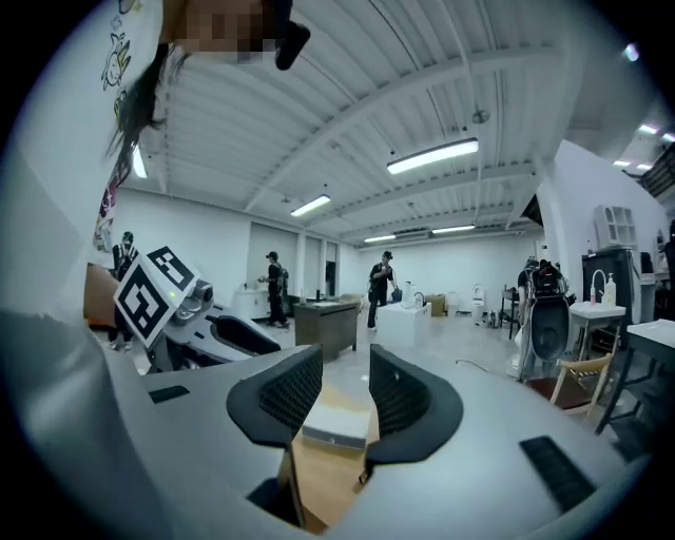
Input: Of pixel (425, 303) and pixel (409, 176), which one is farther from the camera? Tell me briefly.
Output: pixel (425, 303)
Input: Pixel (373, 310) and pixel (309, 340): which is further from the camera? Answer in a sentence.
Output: That's pixel (373, 310).
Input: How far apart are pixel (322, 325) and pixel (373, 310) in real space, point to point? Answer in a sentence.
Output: I get 1.82 meters.
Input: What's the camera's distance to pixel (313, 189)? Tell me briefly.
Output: Looks like 3.01 meters.
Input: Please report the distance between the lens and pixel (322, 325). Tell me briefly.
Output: Looks like 1.73 meters.
